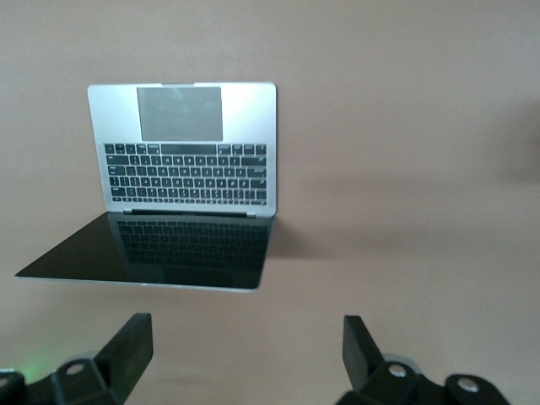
Give the 3D distance separating point (294, 259) and point (279, 41). No need to be exact. Answer in a sentence.
I get 35 centimetres.
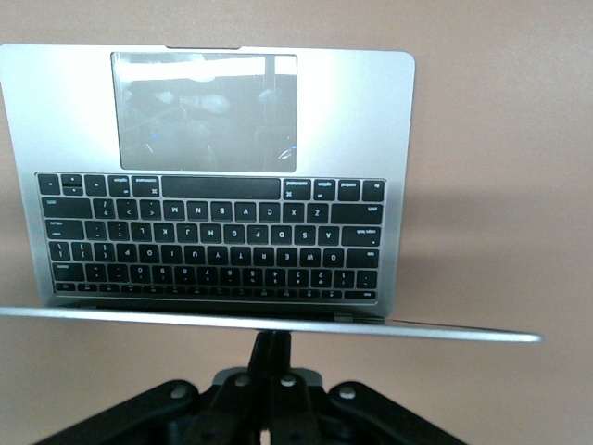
Give the 3D distance separating point (462, 247) and point (243, 338). No need to be exact. Answer in a sentence.
I get 21 centimetres.
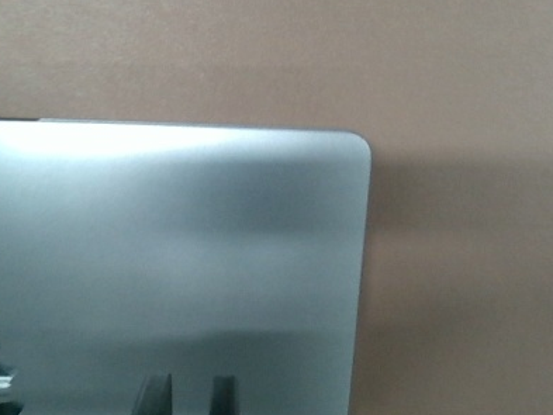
Give the 3D distance separating point (297, 27) and point (237, 242). No need to be exact. Answer in a sentence.
I get 9 centimetres.
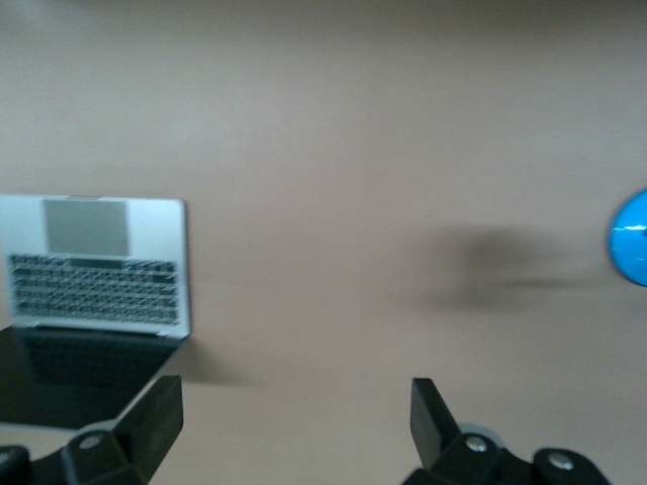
Give the 3D distance separating point (32, 444) and point (160, 73). No need to be exact. Answer in a sentence.
I get 66 centimetres.
